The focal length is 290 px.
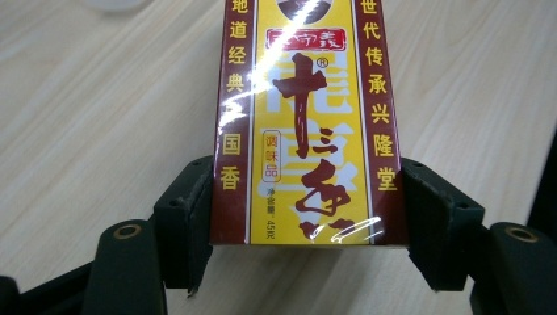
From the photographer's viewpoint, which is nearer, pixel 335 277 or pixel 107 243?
pixel 107 243

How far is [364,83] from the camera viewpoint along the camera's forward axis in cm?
9.4

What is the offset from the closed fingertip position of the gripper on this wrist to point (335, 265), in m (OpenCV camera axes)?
(0.015, 0.039, 0.009)

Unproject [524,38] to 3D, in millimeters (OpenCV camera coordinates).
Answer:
(149, -72, 171)

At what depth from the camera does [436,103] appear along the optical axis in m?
0.153

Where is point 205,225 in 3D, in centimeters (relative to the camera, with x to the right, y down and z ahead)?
(-2.0, 1.9, 7.9)

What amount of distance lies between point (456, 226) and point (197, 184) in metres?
0.065

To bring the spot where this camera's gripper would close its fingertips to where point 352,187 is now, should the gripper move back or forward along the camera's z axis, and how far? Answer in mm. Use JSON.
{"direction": "back", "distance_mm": 29}

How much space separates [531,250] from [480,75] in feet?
0.451

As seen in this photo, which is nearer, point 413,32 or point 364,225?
point 364,225

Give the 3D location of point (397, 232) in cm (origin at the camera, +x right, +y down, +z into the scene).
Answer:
(3.4, 2.1, 8.1)

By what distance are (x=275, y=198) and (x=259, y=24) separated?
0.064 metres

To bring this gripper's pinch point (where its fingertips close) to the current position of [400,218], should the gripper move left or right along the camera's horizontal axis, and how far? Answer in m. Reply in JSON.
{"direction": "right", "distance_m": 0.026}

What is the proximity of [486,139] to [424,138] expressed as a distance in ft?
0.109

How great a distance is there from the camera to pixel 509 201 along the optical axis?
0.446ft

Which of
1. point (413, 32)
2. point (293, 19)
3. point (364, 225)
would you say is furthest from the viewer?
point (413, 32)

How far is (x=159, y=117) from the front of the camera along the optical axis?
141 mm

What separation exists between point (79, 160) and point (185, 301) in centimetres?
8.1

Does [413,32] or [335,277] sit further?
[413,32]

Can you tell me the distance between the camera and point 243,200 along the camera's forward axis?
84 millimetres

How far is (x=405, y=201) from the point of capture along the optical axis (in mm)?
84

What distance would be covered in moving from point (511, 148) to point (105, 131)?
20.4cm

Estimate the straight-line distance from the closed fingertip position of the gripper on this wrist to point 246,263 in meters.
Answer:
0.045

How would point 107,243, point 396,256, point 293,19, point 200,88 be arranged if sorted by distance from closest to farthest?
1. point 107,243
2. point 293,19
3. point 396,256
4. point 200,88

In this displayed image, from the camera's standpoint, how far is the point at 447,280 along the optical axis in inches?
2.80

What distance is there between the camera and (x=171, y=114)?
0.465 ft

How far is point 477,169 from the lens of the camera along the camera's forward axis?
141 millimetres
